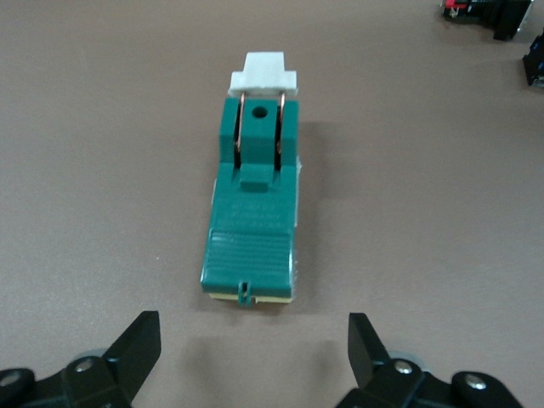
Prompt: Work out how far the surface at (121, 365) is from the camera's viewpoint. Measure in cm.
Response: 11.5 centimeters

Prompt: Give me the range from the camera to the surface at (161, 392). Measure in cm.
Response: 15.6 centimeters

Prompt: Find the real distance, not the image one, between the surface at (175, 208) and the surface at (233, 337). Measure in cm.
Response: 8.4 centimeters

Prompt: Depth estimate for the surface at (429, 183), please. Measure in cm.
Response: 20.9 centimeters

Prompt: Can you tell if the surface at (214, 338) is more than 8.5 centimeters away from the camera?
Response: yes

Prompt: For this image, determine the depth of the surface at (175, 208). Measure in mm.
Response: 202 millimeters

